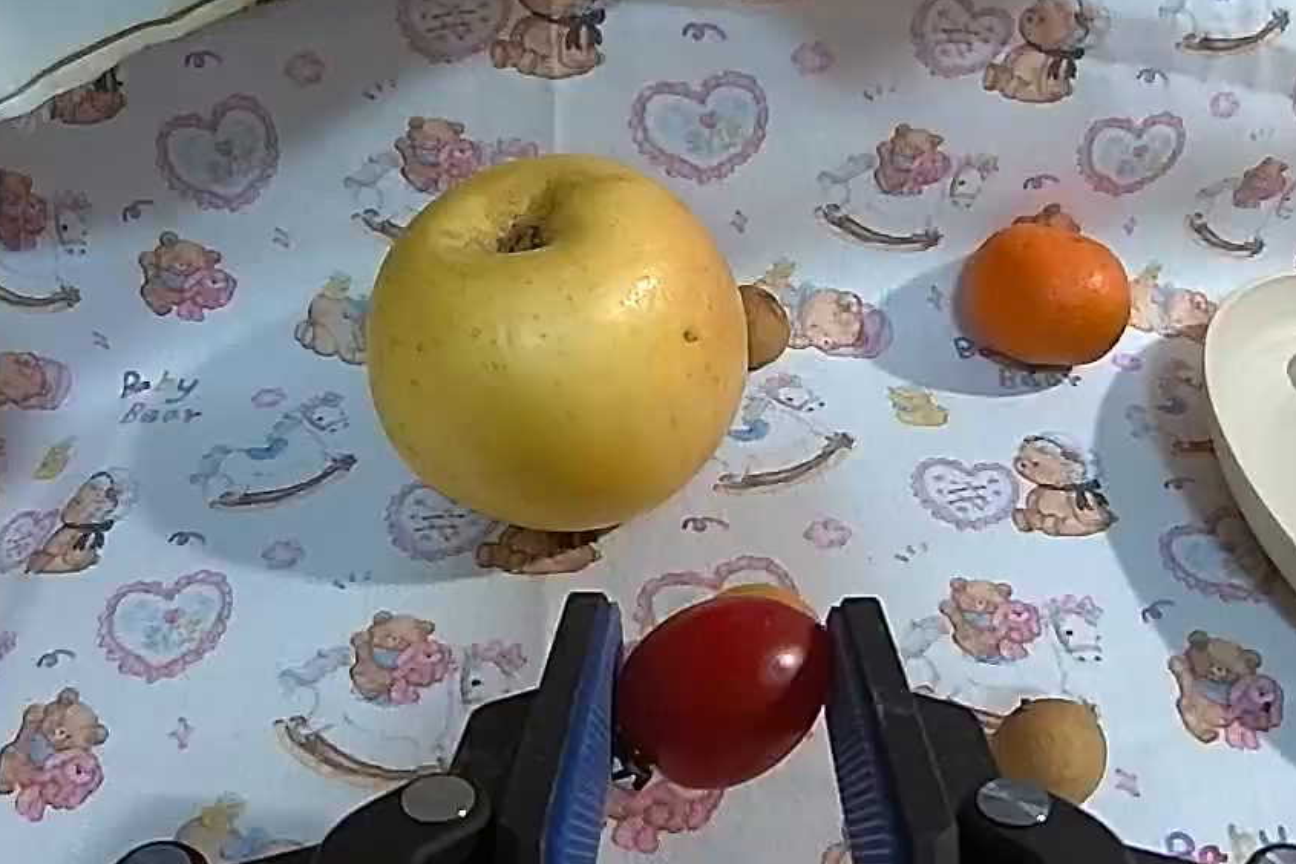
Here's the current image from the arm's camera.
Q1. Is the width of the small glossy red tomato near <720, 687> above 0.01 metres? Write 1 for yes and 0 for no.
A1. 1

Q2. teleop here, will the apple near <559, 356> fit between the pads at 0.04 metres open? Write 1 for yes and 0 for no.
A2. 0

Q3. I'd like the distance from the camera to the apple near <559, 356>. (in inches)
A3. about 6.9 inches

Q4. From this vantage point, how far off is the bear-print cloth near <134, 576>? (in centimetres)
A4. about 19.8 centimetres

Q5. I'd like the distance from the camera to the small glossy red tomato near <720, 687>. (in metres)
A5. about 0.107 metres

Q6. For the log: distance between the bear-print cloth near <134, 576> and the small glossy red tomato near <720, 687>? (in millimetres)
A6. about 171 millimetres

